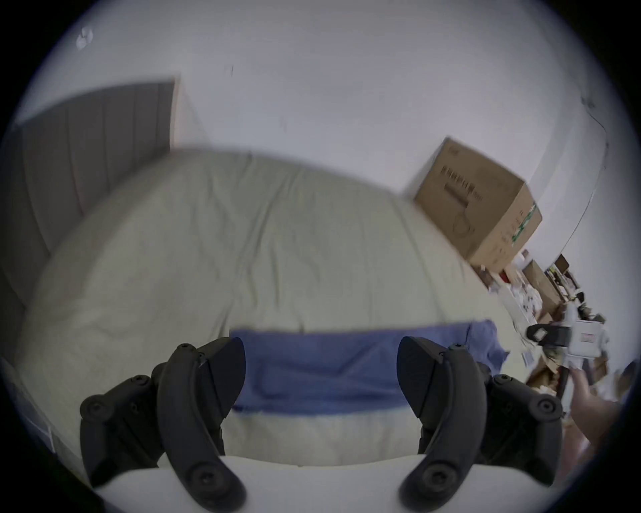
estimated depth of the spot at (389, 372)	10.6 in.
3D dist the spot at (276, 221) to the spot at (282, 371)	13.6 in.
viewer distance to the spot at (282, 371)	9.0 in.
